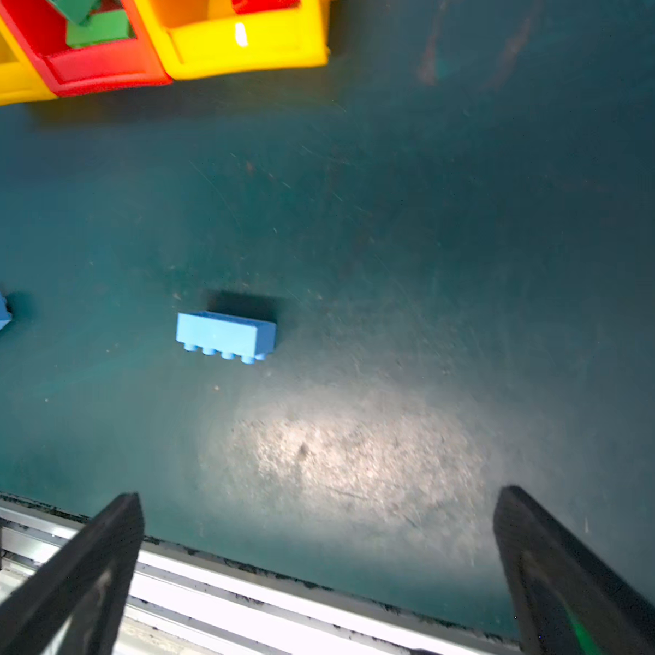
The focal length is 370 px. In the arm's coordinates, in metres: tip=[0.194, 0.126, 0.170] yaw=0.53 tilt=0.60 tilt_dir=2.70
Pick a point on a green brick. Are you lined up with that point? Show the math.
Green brick: at (108, 25)
Going straight down, the gripper lands at: (386, 393)
Error right in the image: about -0.202 m
Error up in the image: about 0.254 m
Image right, in the arm's axes = (cos(yaw), sin(yaw)) = (cos(0.53), sin(0.53)) = (0.863, 0.506)
Image up, in the arm's axes = (-sin(yaw), cos(yaw)) = (-0.506, 0.863)
Move = error right * image right + error up * image up = -0.202 * (0.863, 0.506) + 0.254 * (-0.506, 0.863) = (-0.303, 0.117) m
Goal = tip + move = (0.194, 0.126) + (-0.303, 0.117) = (-0.109, 0.243) m
Length of the move = sqrt((-0.303)^2 + 0.117^2) = 0.325 m
Lined up (within 0.02 m)? 0.325 >= 0.02, so no
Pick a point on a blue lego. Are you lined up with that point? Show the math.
Blue lego: at (206, 331)
Going straight down, the gripper lands at: (386, 393)
Error right in the image: about -0.117 m
Error up in the image: about 0.038 m
Image right, in the arm's axes = (cos(yaw), sin(yaw)) = (cos(0.53), sin(0.53)) = (0.863, 0.506)
Image up, in the arm's axes = (-sin(yaw), cos(yaw)) = (-0.506, 0.863)
Move = error right * image right + error up * image up = -0.117 * (0.863, 0.506) + 0.038 * (-0.506, 0.863) = (-0.120, -0.026) m
Goal = tip + move = (0.194, 0.126) + (-0.120, -0.026) = (0.074, 0.100) m
Length of the move = sqrt((-0.120)^2 + (-0.026)^2) = 0.123 m
Lined up (within 0.02 m)? 0.123 >= 0.02, so no
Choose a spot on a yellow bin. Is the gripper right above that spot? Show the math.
Yellow bin: at (206, 42)
Going straight down, the gripper lands at: (386, 393)
Error right in the image: about -0.108 m
Error up in the image: about 0.215 m
Image right, in the arm's axes = (cos(yaw), sin(yaw)) = (cos(0.53), sin(0.53)) = (0.863, 0.506)
Image up, in the arm's axes = (-sin(yaw), cos(yaw)) = (-0.506, 0.863)
Move = error right * image right + error up * image up = -0.108 * (0.863, 0.506) + 0.215 * (-0.506, 0.863) = (-0.202, 0.131) m
Goal = tip + move = (0.194, 0.126) + (-0.202, 0.131) = (-0.008, 0.257) m
Length of the move = sqrt((-0.202)^2 + 0.131^2) = 0.241 m
Lined up (within 0.02 m)? 0.241 >= 0.02, so no
